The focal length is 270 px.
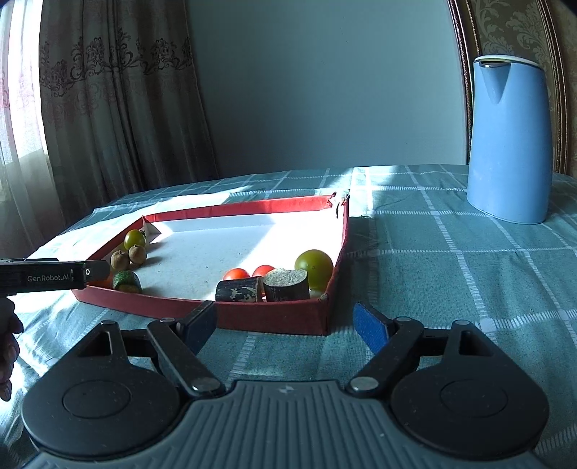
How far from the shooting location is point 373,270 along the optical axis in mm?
240

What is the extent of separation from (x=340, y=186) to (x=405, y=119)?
65.2cm

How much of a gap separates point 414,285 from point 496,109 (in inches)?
10.54

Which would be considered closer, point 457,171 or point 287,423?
point 287,423

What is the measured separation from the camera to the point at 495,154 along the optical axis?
267mm

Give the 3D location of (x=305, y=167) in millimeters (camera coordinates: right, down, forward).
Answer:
(94, -327, 1193)

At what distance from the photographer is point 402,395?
0.161 ft

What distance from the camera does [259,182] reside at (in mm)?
580

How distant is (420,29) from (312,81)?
1.669 feet

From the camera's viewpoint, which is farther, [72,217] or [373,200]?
[72,217]

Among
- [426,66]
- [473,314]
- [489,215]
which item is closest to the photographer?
[473,314]

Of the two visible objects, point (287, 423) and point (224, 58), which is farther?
point (224, 58)

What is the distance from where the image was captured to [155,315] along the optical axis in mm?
221

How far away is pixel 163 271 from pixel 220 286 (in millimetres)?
136

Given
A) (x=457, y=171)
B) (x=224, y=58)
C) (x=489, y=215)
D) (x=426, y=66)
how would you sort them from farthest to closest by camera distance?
(x=224, y=58), (x=426, y=66), (x=457, y=171), (x=489, y=215)

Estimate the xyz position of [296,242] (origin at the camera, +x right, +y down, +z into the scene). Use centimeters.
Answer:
(1.4, 0.3, 30.7)

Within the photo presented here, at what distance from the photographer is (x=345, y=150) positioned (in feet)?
3.518

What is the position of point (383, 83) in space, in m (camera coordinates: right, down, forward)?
(0.377, -0.597, 0.858)

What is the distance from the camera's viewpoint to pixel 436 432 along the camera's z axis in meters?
0.036

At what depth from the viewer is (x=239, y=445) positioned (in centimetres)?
3.8

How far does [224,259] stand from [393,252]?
0.607ft

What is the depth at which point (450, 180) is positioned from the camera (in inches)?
17.31

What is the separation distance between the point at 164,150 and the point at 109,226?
74.8 cm
